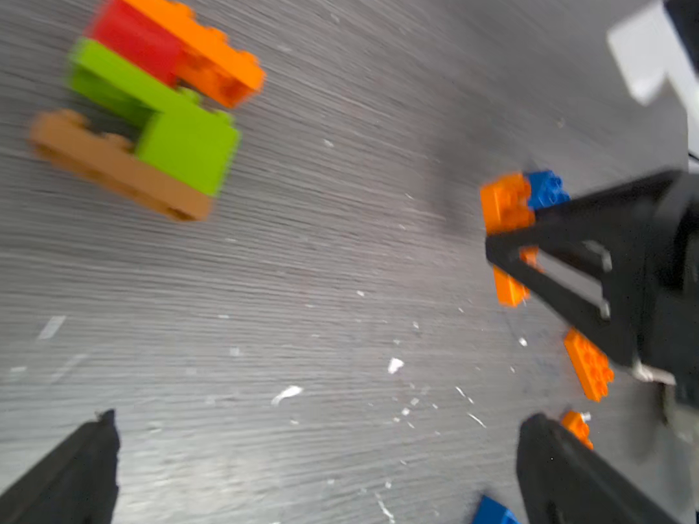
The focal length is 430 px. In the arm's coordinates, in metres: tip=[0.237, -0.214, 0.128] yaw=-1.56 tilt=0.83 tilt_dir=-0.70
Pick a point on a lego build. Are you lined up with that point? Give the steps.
Lego build: pixel (156, 97)
Spot straight below the gripper: (155, 357)
Gap right in the image ≈ -0.013 m
Gap up in the image ≈ 0.096 m
Image right, in the arm's axes = (cos(yaw), sin(yaw)) = (cos(-1.56), sin(-1.56)) = (0.011, -1.000)
Image up, in the arm's axes = (-sin(yaw), cos(yaw)) = (1.000, 0.011)
Move = gap right · image right + gap up · image up = -0.013 · (0.011, -1.000) + 0.096 · (1.000, 0.011) = (0.096, 0.014) m
New position = tip + move = (0.237, -0.214) + (0.096, 0.014) = (0.333, -0.200) m
Distance to move = √(0.096² + 0.014²) = 0.097 m
Lined up (within 0.02 m)? 0.097 ≥ 0.02, so no
